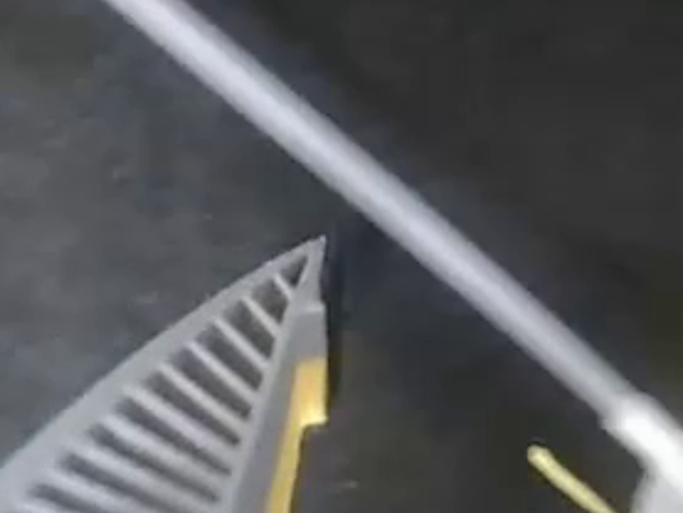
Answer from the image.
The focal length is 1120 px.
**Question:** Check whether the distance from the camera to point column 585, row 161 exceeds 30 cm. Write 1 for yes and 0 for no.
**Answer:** 0

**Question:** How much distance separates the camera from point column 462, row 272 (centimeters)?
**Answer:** 13.5 cm

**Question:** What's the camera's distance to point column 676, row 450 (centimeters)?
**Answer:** 13.9 cm

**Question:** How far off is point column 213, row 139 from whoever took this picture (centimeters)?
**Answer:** 13.1 cm

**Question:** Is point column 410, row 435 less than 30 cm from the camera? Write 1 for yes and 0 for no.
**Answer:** 1

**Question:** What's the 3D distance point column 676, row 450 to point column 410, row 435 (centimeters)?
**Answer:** 3.3 cm

